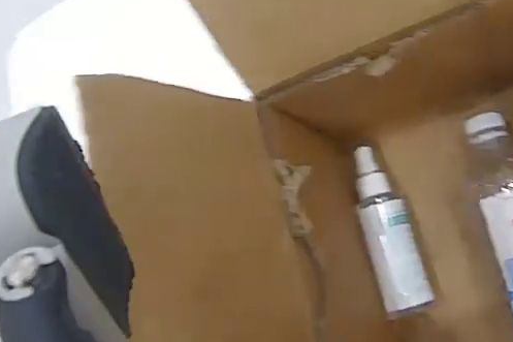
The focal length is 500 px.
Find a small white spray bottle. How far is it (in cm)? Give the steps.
Pixel: (390, 237)
Opposite edges: (361, 146), (413, 311)
Apparent size = sqrt((413 - 361)**2 + (311 - 146)**2) = 173 px
True size ~ 14.0 cm
Depth = focal length * true size / apparent size = 500 * 14.0 / 173 = 40.5 cm
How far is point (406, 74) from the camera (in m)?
0.35
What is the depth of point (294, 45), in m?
0.31
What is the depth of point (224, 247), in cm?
25.8
